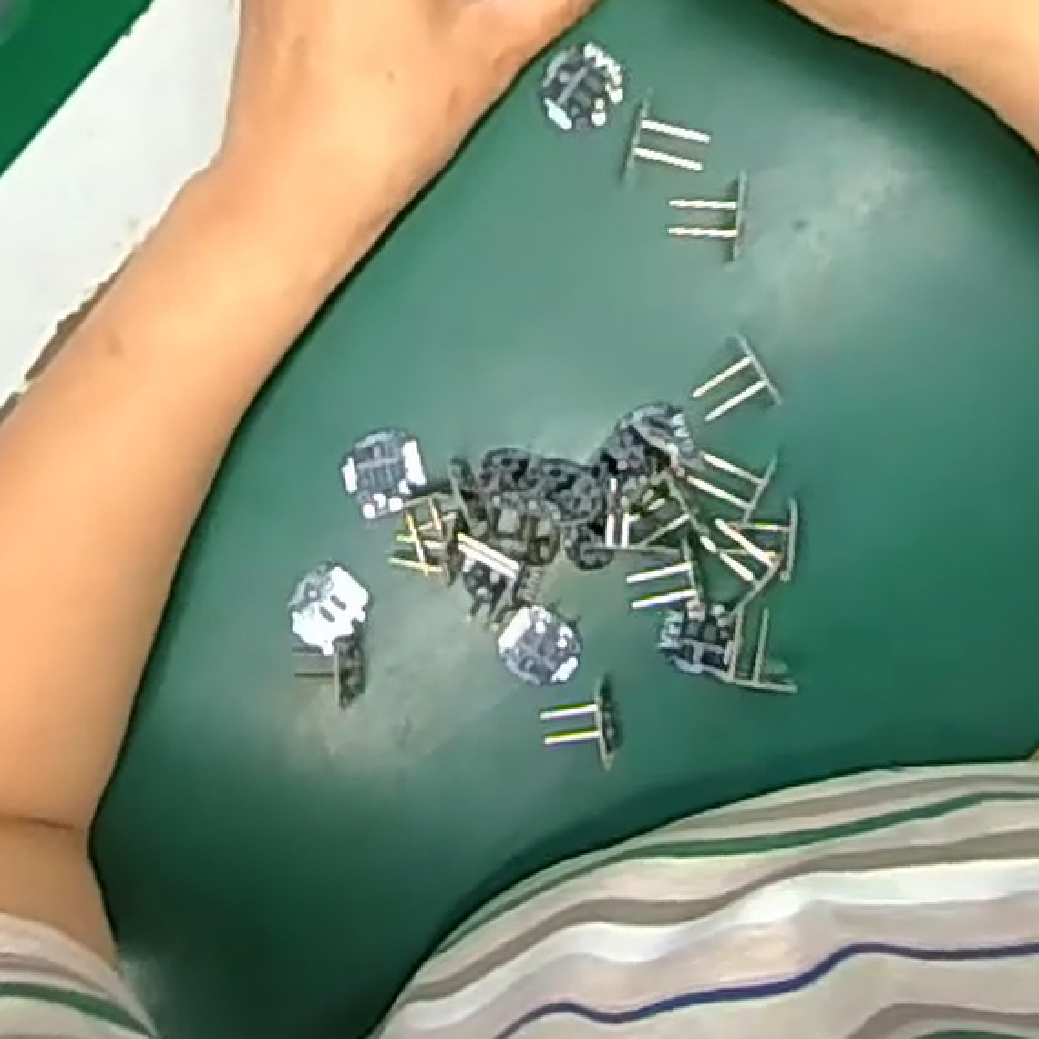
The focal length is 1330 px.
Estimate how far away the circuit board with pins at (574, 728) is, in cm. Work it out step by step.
Opposite edges: (603, 678), (603, 766)
Actual size ~ 2.7 cm
Apparent size = 766 - 678 = 88 px
Distance = focal length * actual size / apparent size = 1330 * 2.7 / 88 = 40.8 cm
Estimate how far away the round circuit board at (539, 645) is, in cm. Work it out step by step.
Opposite edges: (496, 645), (581, 645)
Actual size ~ 2.6 cm
Apparent size = 581 - 496 = 85 px
Distance = focal length * actual size / apparent size = 1330 * 2.6 / 85 = 40.7 cm
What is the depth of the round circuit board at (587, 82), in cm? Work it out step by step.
Opposite edges: (582, 42), (582, 131)
Actual size ~ 2.6 cm
Apparent size = 131 - 42 = 89 px
Distance = focal length * actual size / apparent size = 1330 * 2.6 / 89 = 38.9 cm
